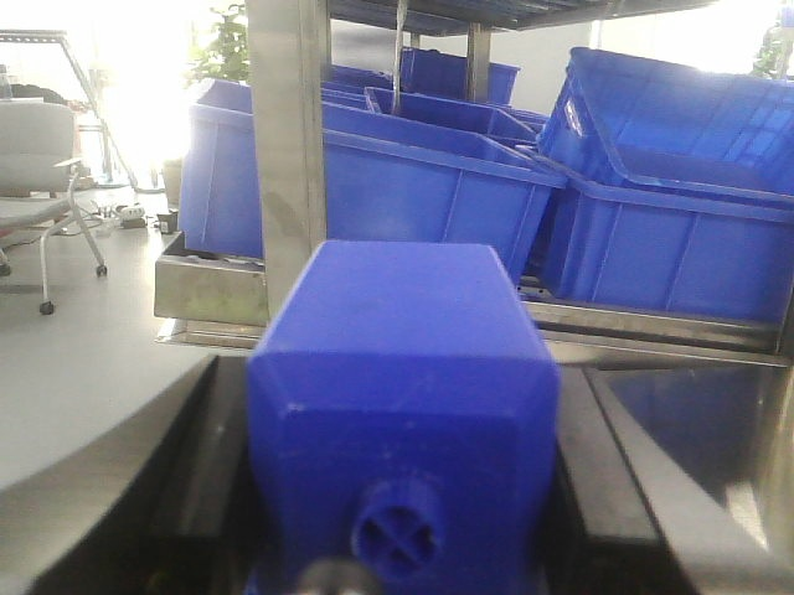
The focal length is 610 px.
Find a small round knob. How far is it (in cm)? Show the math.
Position in the image: (398, 533)
Opposite edges: (351, 535), (442, 526)
Size in pixels = √((442 - 351)² + (535 - 526)²) = 91 px
Real size ≈ 1.2 cm
Distance from the camera = focal length × real size / size in pixels = 610 × 1.2 / 91 = 8.0 cm
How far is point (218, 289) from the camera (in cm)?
66.3
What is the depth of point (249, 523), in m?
0.086
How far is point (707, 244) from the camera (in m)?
0.761
